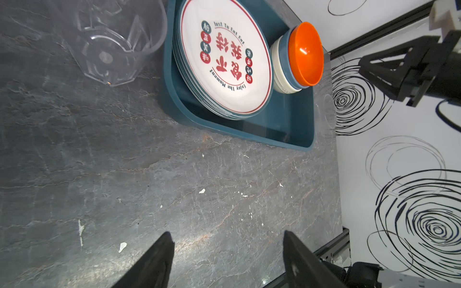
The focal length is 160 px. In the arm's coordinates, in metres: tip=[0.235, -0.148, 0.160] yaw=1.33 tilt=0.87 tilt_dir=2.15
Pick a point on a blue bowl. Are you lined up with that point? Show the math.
Blue bowl: at (292, 80)
Going straight down, the gripper lands at: (152, 200)
Gap right in the picture ≈ 0.235 m
Gap up in the picture ≈ 0.204 m
Picture right, in the arm's axes = (cos(yaw), sin(yaw)) = (cos(1.33), sin(1.33)) = (0.238, 0.971)
Picture up, in the arm's axes = (-sin(yaw), cos(yaw)) = (-0.971, 0.238)
Move = gap right * picture right + gap up * picture up = 0.235 * (0.238, 0.971) + 0.204 * (-0.971, 0.238) = (-0.142, 0.277) m
New position = tip + move = (0.235, -0.148) + (-0.142, 0.277) = (0.093, 0.129) m
Distance to move = sqrt((-0.142)^2 + 0.277^2) = 0.311 m
Lined up (within 0.02 m)? 0.311 >= 0.02, so no
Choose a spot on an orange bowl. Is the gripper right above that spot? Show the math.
Orange bowl: at (305, 44)
Going straight down, the gripper lands at: (152, 200)
Gap right in the picture ≈ 0.265 m
Gap up in the picture ≈ 0.283 m
Picture right, in the arm's axes = (cos(yaw), sin(yaw)) = (cos(1.33), sin(1.33)) = (0.238, 0.971)
Picture up, in the arm's axes = (-sin(yaw), cos(yaw)) = (-0.971, 0.238)
Move = gap right * picture right + gap up * picture up = 0.265 * (0.238, 0.971) + 0.283 * (-0.971, 0.238) = (-0.212, 0.325) m
New position = tip + move = (0.235, -0.148) + (-0.212, 0.325) = (0.023, 0.177) m
Distance to move = sqrt((-0.212)^2 + 0.325^2) = 0.388 m
Lined up (within 0.02 m)? 0.388 >= 0.02, so no
